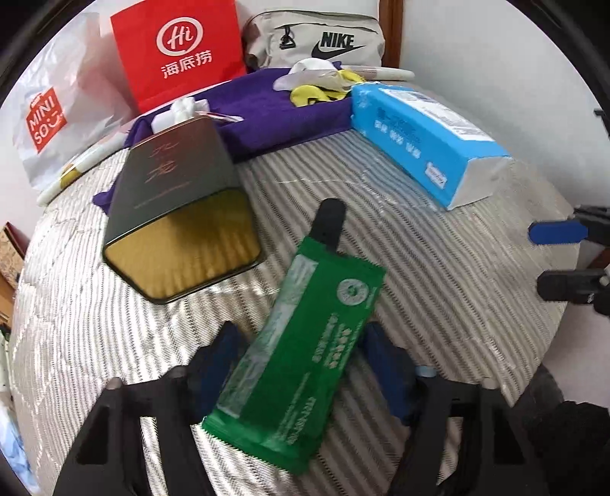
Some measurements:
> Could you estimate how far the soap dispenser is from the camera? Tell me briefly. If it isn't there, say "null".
null
> Where in the image do you see the green soft packet, and how far from the camera (in centimeters)? If it isn't there, say "null".
(305,339), 11.3cm
